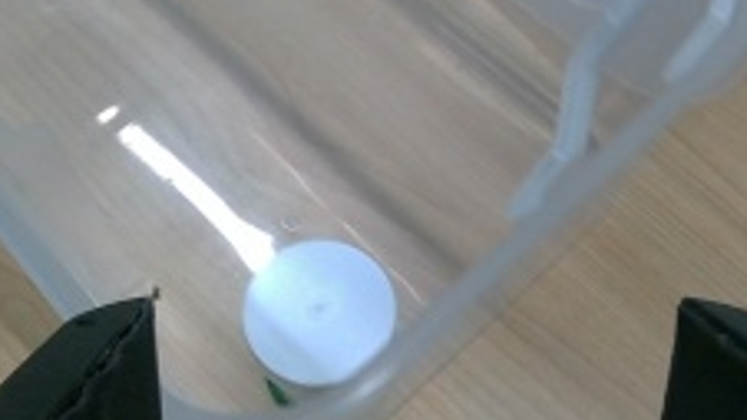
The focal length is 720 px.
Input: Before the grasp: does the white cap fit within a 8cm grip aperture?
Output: yes
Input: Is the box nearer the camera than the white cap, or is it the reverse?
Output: the white cap
